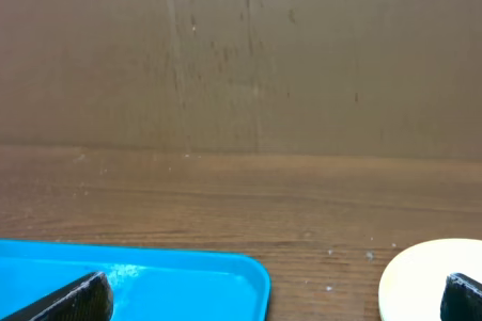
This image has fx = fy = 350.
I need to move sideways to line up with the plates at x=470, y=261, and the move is 19.0 centimeters right.
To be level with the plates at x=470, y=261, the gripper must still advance 19.5 centimeters.
